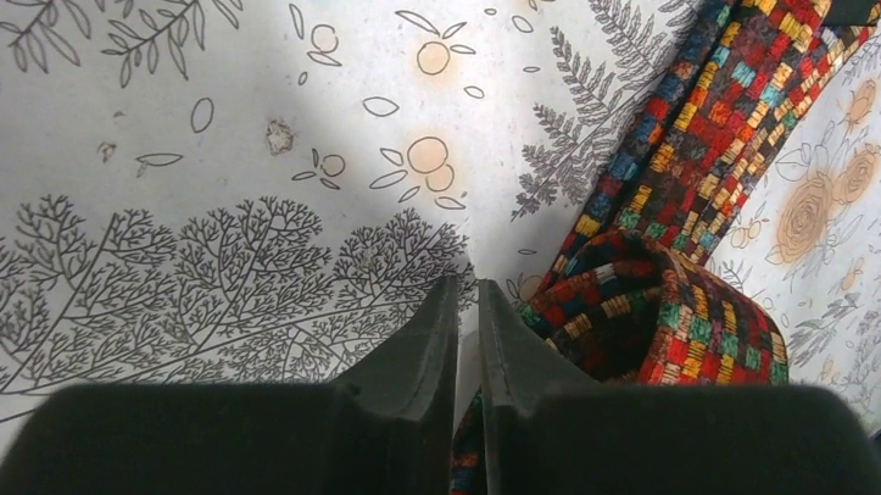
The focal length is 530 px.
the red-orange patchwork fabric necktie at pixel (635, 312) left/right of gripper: right
